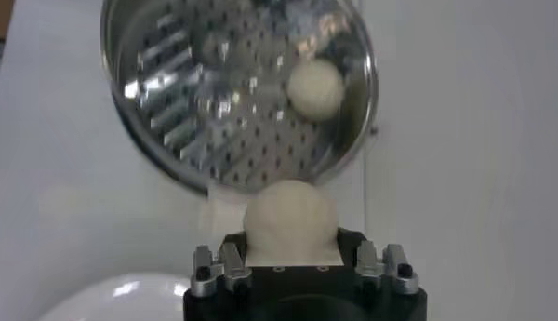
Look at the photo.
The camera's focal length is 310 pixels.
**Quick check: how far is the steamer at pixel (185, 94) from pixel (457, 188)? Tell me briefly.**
Approximately 22.2 inches.

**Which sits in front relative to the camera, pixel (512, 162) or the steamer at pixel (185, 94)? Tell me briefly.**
The steamer at pixel (185, 94) is nearer.

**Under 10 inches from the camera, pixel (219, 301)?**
Yep.

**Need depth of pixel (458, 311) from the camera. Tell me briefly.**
Pixel (458, 311) sits about 22.2 inches away.

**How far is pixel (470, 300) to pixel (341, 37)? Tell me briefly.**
I'd say 21.5 inches.

